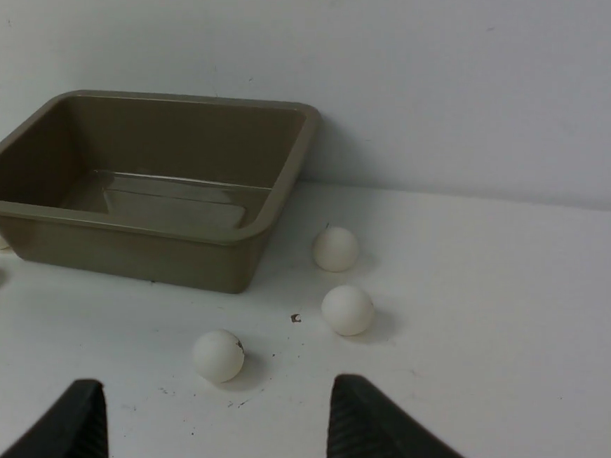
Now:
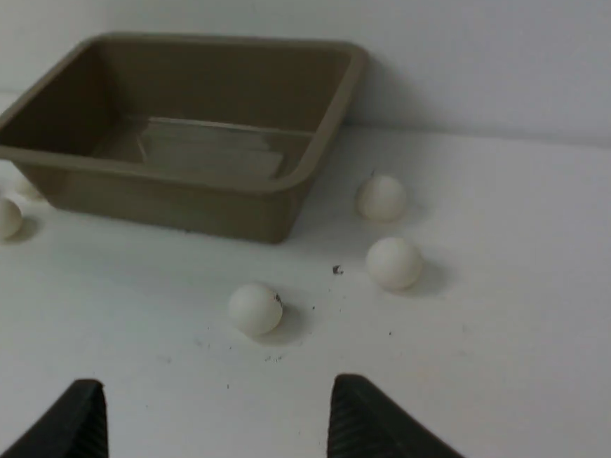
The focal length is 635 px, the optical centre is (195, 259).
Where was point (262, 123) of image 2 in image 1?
[223, 178]
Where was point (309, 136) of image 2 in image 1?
[268, 191]
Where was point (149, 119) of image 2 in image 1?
[115, 174]
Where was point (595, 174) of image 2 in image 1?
[530, 228]
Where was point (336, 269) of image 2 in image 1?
[294, 318]
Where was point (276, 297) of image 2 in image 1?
[238, 344]
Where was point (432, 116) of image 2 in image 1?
[381, 173]
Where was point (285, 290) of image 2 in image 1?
[246, 338]
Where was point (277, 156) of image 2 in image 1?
[238, 208]
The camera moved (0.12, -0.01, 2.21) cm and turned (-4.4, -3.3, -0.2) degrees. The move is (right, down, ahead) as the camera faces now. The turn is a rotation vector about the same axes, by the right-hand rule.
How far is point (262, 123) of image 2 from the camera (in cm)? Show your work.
In image 1: (223, 178)
Lens distortion: small
With the camera's turn undone = (223, 178) rotated by (4.4, 3.3, 0.2) degrees = (261, 128)
Shift in y = 128 - 123 = 5 px, too small to triangulate
Depth by eye ~ 66.5 cm
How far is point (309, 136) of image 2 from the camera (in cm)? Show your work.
In image 1: (268, 191)
Lens distortion: small
With the camera's turn undone = (268, 191) rotated by (4.4, 3.3, 0.2) degrees = (307, 141)
Shift in y = 141 - 136 = 5 px, too small to triangulate
Depth by eye ~ 64.2 cm
